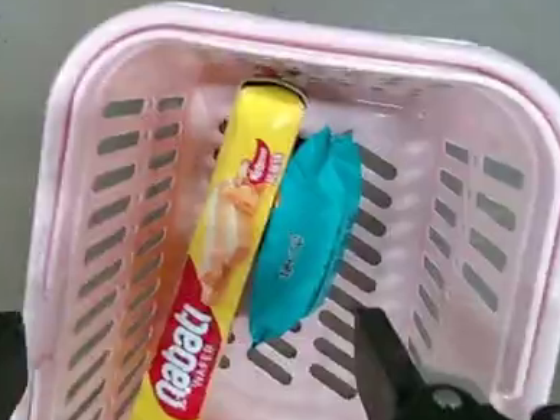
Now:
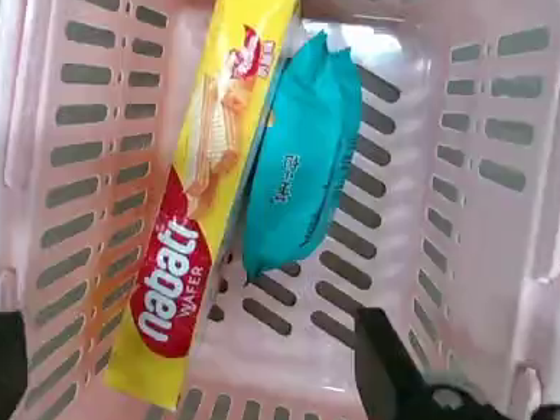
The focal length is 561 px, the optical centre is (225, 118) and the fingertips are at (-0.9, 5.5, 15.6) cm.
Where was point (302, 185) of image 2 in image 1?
[304, 264]
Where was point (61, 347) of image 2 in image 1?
[87, 409]
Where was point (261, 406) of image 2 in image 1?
out of view
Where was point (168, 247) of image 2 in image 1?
[183, 327]
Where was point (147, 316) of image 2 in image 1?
[164, 384]
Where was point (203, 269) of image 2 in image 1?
[214, 347]
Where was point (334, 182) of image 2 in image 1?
[333, 261]
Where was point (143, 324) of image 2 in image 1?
[160, 390]
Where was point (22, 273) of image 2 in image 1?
[57, 360]
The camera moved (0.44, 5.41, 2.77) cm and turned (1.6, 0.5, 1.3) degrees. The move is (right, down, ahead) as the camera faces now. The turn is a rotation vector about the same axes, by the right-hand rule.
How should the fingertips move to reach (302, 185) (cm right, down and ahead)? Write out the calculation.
Match in image 1: (304, 264)
Lens distortion: small
Corrected for the turn = (304, 264) rotated by (-1.6, -0.5, -1.3) degrees = (303, 279)
Shift in y = 279 - 185 = 94 px
Pixels from centre = 279 - 118 = 161 px
Depth = (focal length * move down - pixels from centre * move ahead) / shift = (561 * 5.41 - 161 * 2.77) / 94 = (3035.01 - 445.97) / 94 = 2589.04 / 94 = 27.5 cm
Right of the camera = (x - centre x) * depth / focal length = (302 - 225) * 27.5 / 561 = 3.8 cm
Down from the camera = (y - centre y) * depth / focal length = (185 - 118) * 27.5 / 561 = 3.3 cm
From the fingertips = (right, down, depth) - fingertips = (3.8, 3.3, 27.5) - (-0.9, 5.5, 15.6) = (4.7, -2.2, 11.9) cm
Between the fingers? no
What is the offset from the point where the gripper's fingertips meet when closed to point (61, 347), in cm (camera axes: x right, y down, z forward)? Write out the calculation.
Match in image 1: (87, 409)
Lens distortion: small
Corrected for the turn = (87, 409) rotated by (-1.6, -0.5, -1.3) degrees = (87, 433)
Shift in y = 433 - 347 = 86 px
Pixels from centre = 433 - 118 = 315 px
Depth = (focal length * move down - pixels from centre * move ahead) / shift = (561 * 5.41 - 315 * 2.77) / 86 = (3035.01 - 872.55) / 86 = 2162.46 / 86 = 25.1 cm
Right of the camera ~ -7.5 cm
Down from the camera ~ 10.4 cm
From the fingertips = (right, down, depth) - fingertips = (-7.5, 10.4, 25.1) - (-0.9, 5.5, 15.6) = (-6.6, 4.9, 9.5) cm
Between the fingers? no
